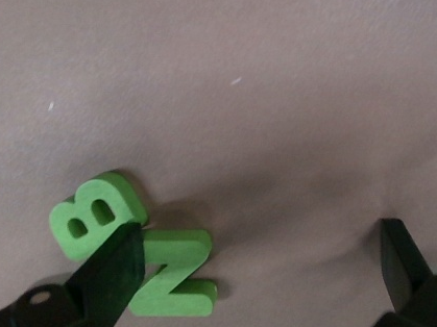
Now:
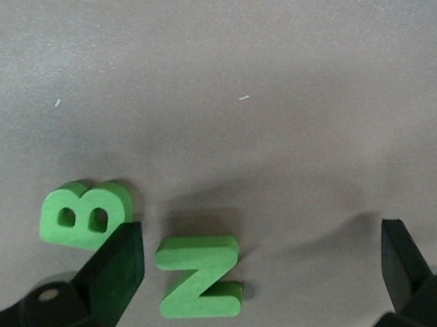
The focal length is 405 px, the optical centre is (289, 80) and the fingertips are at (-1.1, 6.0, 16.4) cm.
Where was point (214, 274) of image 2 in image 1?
[184, 270]
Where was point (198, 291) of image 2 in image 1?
[168, 287]
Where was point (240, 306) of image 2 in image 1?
[212, 306]
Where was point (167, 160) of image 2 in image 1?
[165, 156]
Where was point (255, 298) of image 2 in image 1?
[230, 298]
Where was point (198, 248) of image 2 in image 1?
[167, 241]
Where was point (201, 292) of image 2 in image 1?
[171, 289]
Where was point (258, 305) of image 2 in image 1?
[233, 306]
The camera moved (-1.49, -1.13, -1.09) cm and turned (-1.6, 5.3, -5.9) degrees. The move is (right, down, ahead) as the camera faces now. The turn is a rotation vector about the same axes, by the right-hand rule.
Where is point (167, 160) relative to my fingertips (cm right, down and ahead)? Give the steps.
Match in image 1: (165, 156)
Lens distortion: small
Without the rotation = (165, 156) rotated by (1.6, -5.3, 5.9) degrees = (117, 131)
Shift in x = 117 − 167 = -50 px
Pixels from centre = 117 − 289 = -172 px
Depth = (focal length × move right − pixels from centre × move ahead) ÷ shift = (405 × (-1.49) − (-172) × (-1.09)) ÷ (-50) = (-603.45 − 187.48) ÷ (-50) = -790.93 ÷ (-50) = 15.8 cm
Right of the camera = (x − centre x) × depth ÷ focal length = (167 − 289) × 15.8 ÷ 405 = -4.8 cm
Down from the camera = (y − centre y) × depth ÷ focal length = (160 − 80) × 15.8 ÷ 405 = 3.1 cm
Offset = (right, down, depth) − fingertips = (-4.8, 3.1, 15.8) − (-1.1, 6.0, 16.4) = (-3.7, -2.9, -0.6) cm
Between the fingers? no
